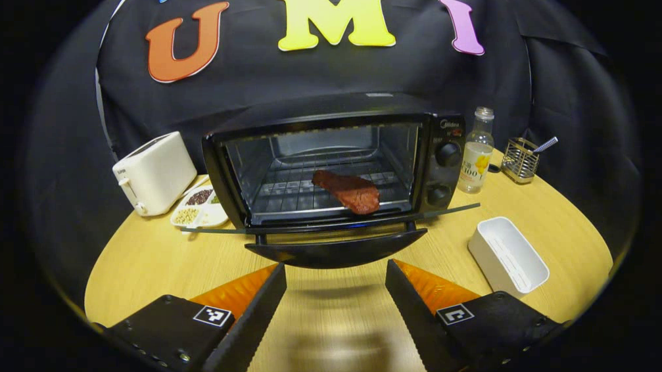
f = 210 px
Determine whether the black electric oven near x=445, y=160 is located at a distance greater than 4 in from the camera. Yes.
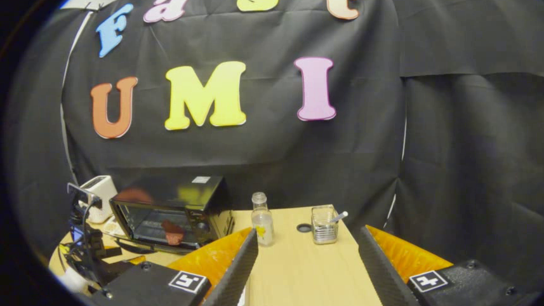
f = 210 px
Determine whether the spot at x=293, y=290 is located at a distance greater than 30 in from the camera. No.
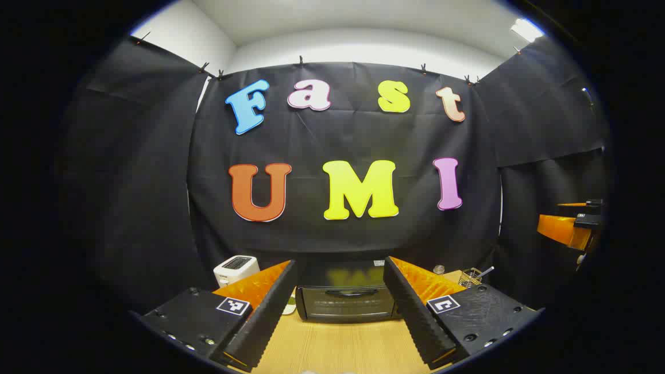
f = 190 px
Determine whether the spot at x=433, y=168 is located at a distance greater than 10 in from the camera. Yes.
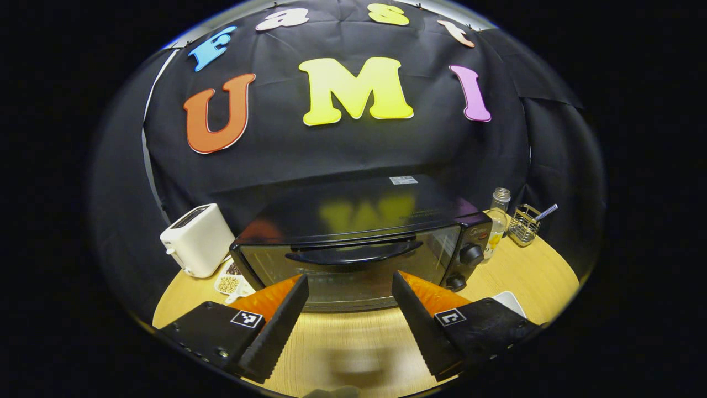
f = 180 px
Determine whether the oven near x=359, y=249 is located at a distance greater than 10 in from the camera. No.
